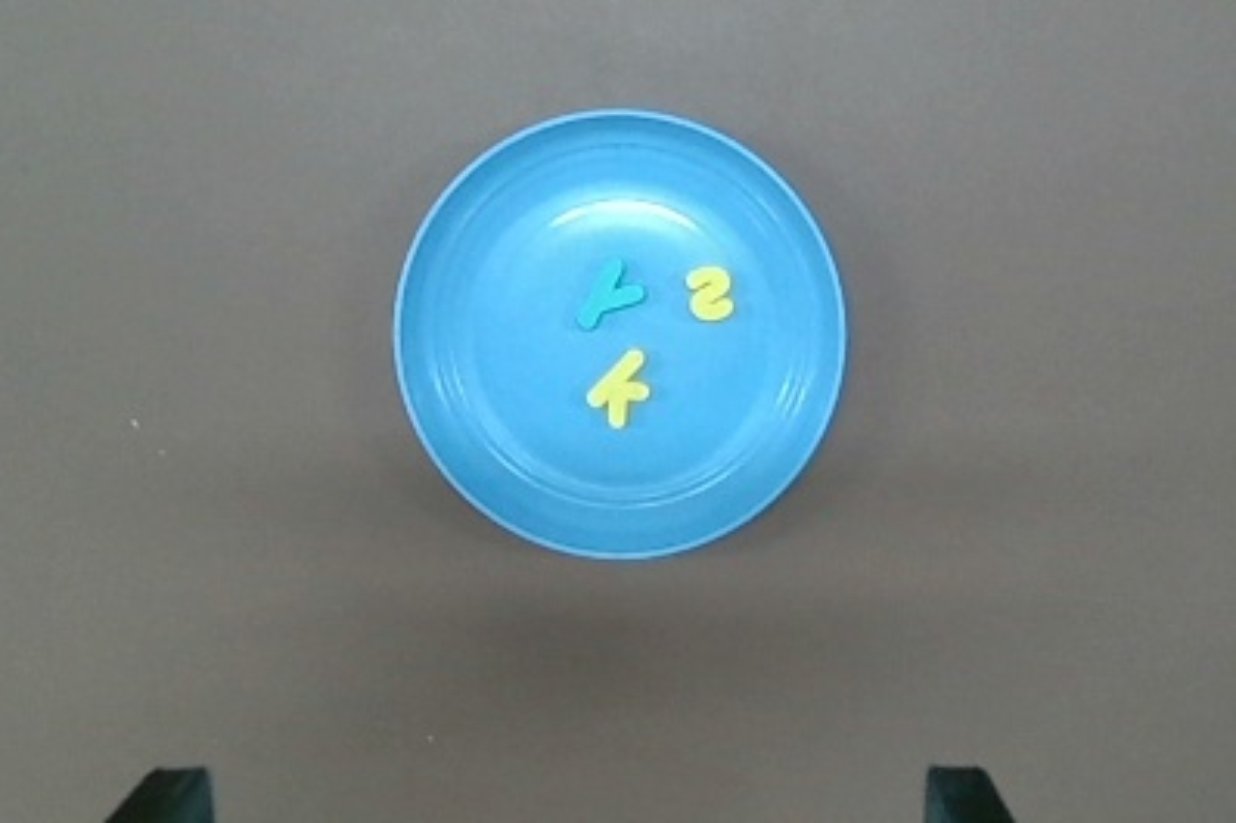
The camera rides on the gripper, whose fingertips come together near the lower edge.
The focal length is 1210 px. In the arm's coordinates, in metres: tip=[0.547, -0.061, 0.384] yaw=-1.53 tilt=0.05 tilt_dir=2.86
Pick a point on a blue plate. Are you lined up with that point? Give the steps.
Blue plate: pixel (622, 318)
Spot straight below the gripper: (641, 362)
Error right in the image ≈ -0.008 m
Error up in the image ≈ 0.020 m
Image right, in the arm's axes = (cos(yaw), sin(yaw)) = (cos(-1.53), sin(-1.53)) = (0.041, -0.999)
Image up, in the arm's axes = (-sin(yaw), cos(yaw)) = (0.999, 0.041)
Move = error right × image right + error up × image up = -0.008 × (0.041, -0.999) + 0.020 × (0.999, 0.041) = (0.020, 0.009) m
Goal = tip + move = (0.547, -0.061) + (0.020, 0.009) = (0.567, -0.052) m
Length of the move = √(0.020² + 0.009²) = 0.022 m
Lined up (within 0.02 m)? 0.022 ≥ 0.02, so no
